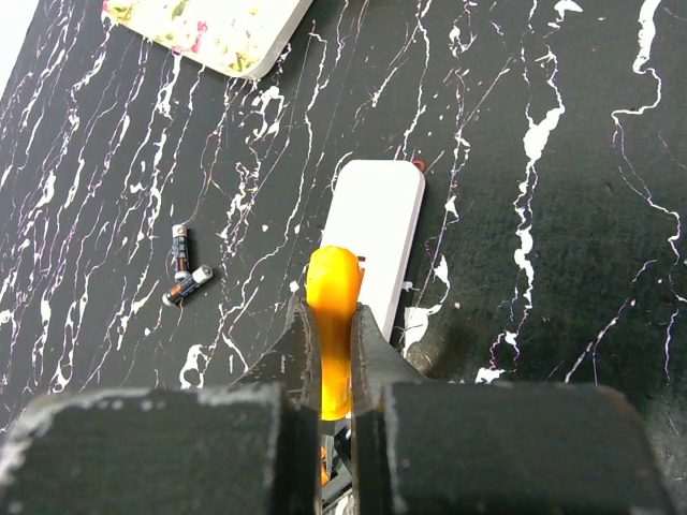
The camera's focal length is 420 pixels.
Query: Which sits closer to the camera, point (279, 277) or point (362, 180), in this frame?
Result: point (362, 180)
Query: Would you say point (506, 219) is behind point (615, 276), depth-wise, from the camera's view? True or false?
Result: True.
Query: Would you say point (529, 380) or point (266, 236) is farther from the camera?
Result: point (266, 236)
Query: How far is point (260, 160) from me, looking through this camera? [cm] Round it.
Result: 29
